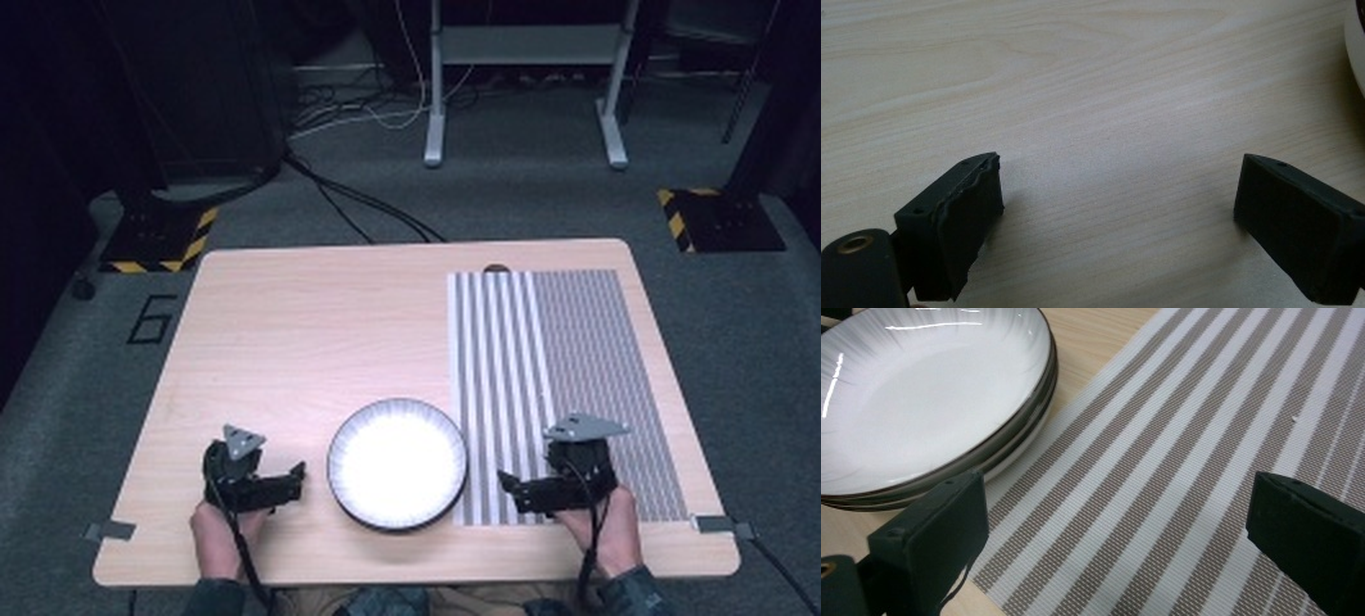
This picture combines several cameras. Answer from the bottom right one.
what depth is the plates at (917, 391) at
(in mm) 217 mm, roughly.
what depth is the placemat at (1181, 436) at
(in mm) 184 mm, roughly.
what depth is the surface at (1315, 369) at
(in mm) 202 mm, roughly.
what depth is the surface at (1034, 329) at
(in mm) 203 mm, roughly.
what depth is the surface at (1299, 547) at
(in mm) 70 mm, roughly.
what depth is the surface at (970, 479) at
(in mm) 77 mm, roughly.
